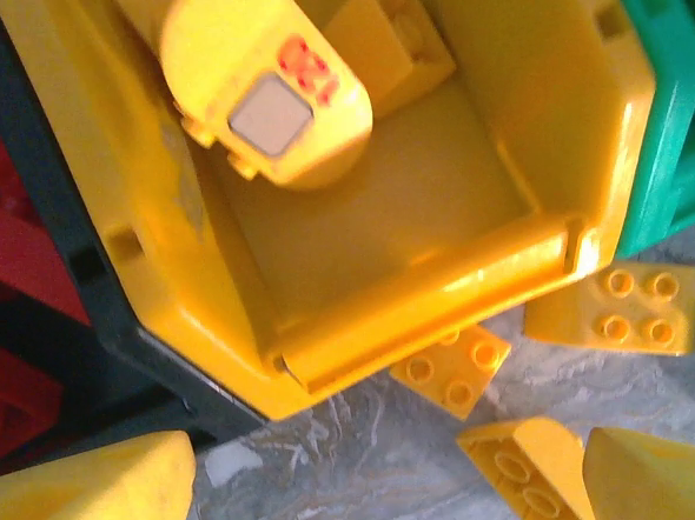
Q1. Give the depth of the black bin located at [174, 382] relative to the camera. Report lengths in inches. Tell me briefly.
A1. Looks like 4.4 inches.

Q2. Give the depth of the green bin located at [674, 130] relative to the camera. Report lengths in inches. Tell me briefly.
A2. Looks like 4.3 inches.

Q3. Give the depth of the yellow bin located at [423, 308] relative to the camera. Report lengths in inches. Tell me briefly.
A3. Looks like 5.3 inches.

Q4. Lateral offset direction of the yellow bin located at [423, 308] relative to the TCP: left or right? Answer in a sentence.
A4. I'd say right.

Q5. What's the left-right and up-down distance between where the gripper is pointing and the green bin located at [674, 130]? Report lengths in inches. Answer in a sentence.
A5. Go 2.7 inches right and 2.3 inches up.

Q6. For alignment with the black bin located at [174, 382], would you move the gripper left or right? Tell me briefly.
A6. Left, as far as I can tell.

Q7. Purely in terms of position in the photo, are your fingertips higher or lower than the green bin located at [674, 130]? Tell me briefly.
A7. In the photo, the fingertips appear lower than the green bin located at [674, 130].

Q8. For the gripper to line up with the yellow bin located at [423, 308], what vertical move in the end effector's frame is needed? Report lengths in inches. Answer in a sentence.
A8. You need 0.3 inches up.

